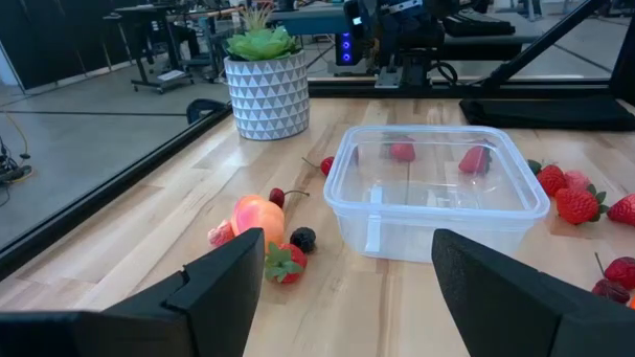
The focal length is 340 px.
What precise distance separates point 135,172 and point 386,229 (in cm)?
39.1

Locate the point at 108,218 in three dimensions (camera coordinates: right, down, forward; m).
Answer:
(-0.251, 0.048, 0.405)

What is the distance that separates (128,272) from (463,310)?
1.068 ft

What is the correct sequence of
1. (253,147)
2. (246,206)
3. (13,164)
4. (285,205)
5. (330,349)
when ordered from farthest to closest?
(13,164) > (253,147) > (285,205) > (246,206) > (330,349)

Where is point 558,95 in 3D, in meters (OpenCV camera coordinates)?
(0.462, -0.159, 0.645)

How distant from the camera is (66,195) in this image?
2.24m

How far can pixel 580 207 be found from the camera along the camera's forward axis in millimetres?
308

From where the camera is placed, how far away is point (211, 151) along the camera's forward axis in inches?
21.45

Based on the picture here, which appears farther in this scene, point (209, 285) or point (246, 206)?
point (246, 206)

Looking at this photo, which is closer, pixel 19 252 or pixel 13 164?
pixel 19 252

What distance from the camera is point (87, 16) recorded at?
4377 mm

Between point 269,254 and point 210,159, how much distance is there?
27.6 centimetres

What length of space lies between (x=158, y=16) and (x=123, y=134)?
6.714 ft

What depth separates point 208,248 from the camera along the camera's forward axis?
338mm

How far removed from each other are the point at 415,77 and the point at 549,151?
357mm

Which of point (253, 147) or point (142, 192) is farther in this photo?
point (253, 147)

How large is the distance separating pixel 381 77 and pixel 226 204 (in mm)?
493

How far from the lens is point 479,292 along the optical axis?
8.0cm

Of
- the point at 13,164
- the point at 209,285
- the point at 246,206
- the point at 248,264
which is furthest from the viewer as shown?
the point at 13,164

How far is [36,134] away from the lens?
3.31 meters

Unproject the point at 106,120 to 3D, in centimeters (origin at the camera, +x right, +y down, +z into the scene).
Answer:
(-213.7, -58.1, 341.7)

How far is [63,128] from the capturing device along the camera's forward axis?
3.39m

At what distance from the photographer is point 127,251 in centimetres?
34.7
